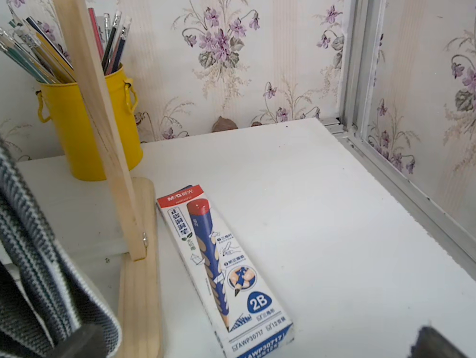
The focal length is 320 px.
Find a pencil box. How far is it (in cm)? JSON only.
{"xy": [251, 322], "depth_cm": 22.2}
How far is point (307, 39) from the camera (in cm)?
50.2
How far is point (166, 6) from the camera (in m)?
0.439
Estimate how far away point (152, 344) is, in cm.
21.2
